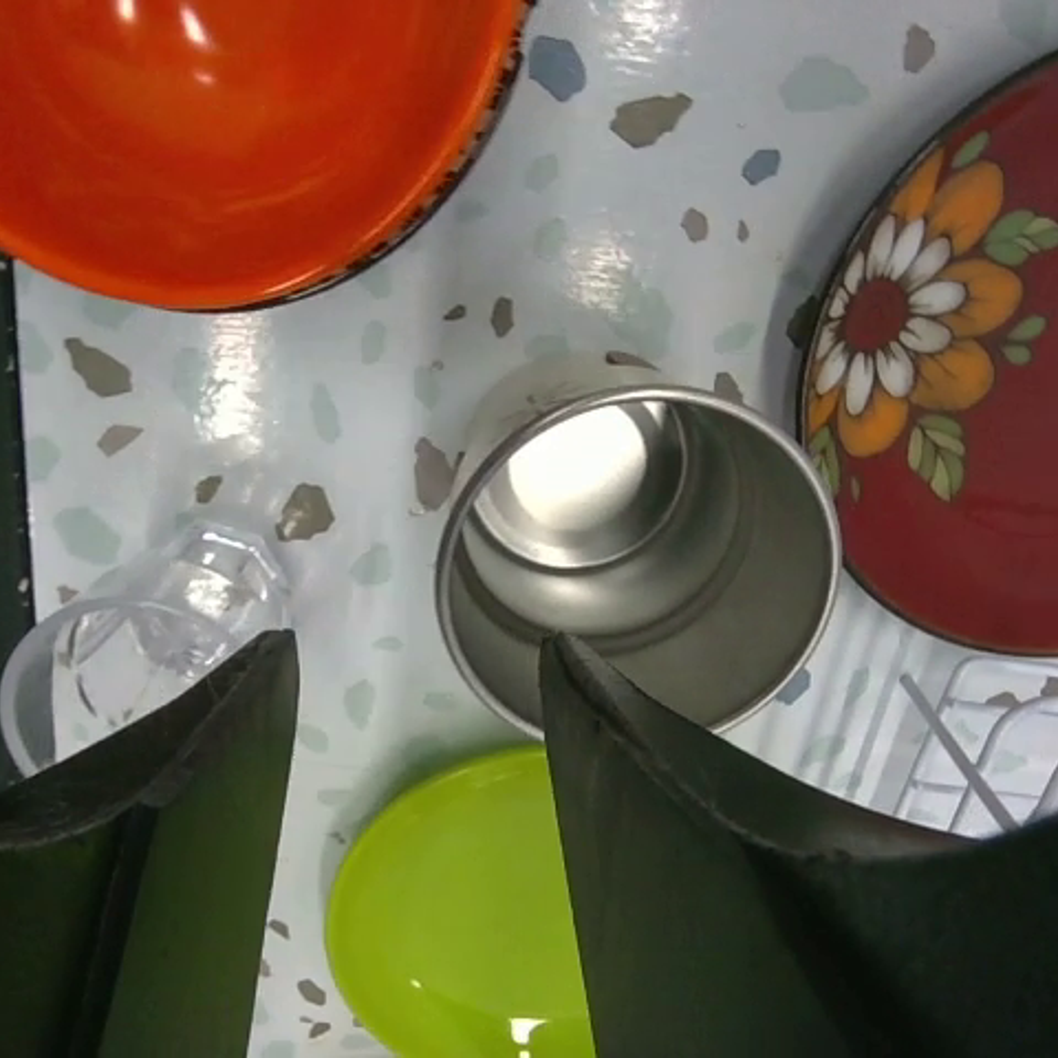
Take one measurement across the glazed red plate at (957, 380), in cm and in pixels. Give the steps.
True span ≈ 13.4 cm
Opposite edges: (956, 120), (956, 640)
Apparent span = 640 - 120 = 520 px
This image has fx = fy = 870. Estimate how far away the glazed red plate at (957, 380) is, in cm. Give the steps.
Depth = focal length × true span / apparent span = 870 × 13.4 / 520 = 22.4 cm
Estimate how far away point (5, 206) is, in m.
0.147
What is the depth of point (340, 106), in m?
0.167
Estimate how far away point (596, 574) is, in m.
0.256
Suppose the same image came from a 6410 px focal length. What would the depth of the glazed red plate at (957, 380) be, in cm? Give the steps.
Depth = focal length × true span / apparent span = 6410 × 13.4 / 520 = 165.2 cm
